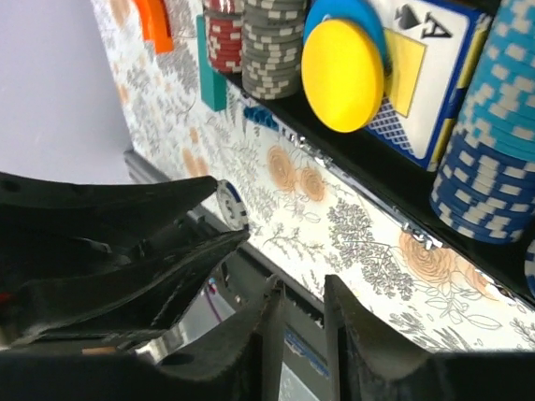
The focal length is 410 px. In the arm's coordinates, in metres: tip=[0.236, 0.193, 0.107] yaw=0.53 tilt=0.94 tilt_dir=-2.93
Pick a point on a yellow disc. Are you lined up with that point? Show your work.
Yellow disc: at (339, 63)
Spot straight below the gripper: (414, 220)
Gap right in the image ~ -0.052 m
Gap up in the image ~ 0.057 m
Image right, in the arm's axes = (cos(yaw), sin(yaw)) = (cos(0.53), sin(0.53)) = (0.863, 0.506)
Image up, in the arm's axes = (-sin(yaw), cos(yaw)) = (-0.506, 0.863)
Move = gap right * image right + gap up * image up = -0.052 * (0.863, 0.506) + 0.057 * (-0.506, 0.863) = (-0.074, 0.023) m
Target = tip + move = (0.236, 0.193) + (-0.074, 0.023) = (0.162, 0.216) m
Length of the move = sqrt((-0.074)**2 + 0.023**2) = 0.077 m
Lined up (within 0.02 m)? 0.077 >= 0.02, so no
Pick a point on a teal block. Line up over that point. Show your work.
Teal block: at (216, 100)
Spot straight below the gripper: (414, 220)
Gap right in the image ~ -0.245 m
Gap up in the image ~ -0.012 m, after correcting for the viewing angle (in raw pixels, the point is above the landing spot)
Image right, in the arm's axes = (cos(yaw), sin(yaw)) = (cos(0.53), sin(0.53)) = (0.863, 0.506)
Image up, in the arm's axes = (-sin(yaw), cos(yaw)) = (-0.506, 0.863)
Move = gap right * image right + gap up * image up = -0.245 * (0.863, 0.506) + (-0.012) * (-0.506, 0.863) = (-0.205, -0.134) m
Target = tip + move = (0.236, 0.193) + (-0.205, -0.134) = (0.031, 0.059) m
Length of the move = sqrt((-0.205)**2 + (-0.134)**2) = 0.245 m
Lined up before the move (within 0.02 m)? 0.245 >= 0.02, so no
